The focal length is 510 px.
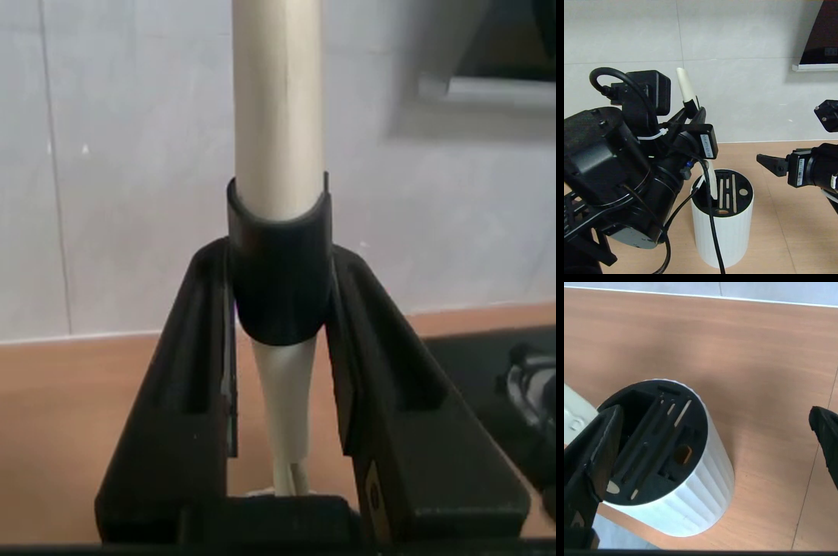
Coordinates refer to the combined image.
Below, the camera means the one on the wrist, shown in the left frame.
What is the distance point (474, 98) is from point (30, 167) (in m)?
0.50

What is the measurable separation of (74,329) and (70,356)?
3.01 inches

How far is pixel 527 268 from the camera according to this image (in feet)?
2.76

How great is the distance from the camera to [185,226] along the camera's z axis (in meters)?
0.68

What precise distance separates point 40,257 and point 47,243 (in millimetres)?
22

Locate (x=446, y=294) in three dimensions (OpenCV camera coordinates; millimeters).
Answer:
(276, 27, 842)

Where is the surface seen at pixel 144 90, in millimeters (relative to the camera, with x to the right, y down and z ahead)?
(-153, -215, 566)

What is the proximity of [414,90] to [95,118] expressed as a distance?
1.258 ft

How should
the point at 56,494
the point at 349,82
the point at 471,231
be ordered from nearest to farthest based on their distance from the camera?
the point at 56,494, the point at 349,82, the point at 471,231

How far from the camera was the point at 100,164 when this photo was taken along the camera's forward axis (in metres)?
0.60

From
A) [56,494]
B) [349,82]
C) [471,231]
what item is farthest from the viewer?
[471,231]

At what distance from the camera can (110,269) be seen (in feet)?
2.23

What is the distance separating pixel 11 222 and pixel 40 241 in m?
0.04

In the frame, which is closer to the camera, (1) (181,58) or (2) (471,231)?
(1) (181,58)

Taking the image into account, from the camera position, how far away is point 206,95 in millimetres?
587

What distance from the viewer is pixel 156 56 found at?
0.55 metres

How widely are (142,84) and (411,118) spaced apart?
33.0 cm

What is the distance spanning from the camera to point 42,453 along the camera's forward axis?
0.50 meters

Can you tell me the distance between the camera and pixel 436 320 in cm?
82.2

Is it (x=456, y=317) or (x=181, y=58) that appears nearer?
(x=181, y=58)

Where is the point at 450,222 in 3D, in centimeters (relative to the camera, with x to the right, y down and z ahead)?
(25.1, -8.0, 75.3)

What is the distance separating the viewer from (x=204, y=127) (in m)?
0.61

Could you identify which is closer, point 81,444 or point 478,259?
point 81,444
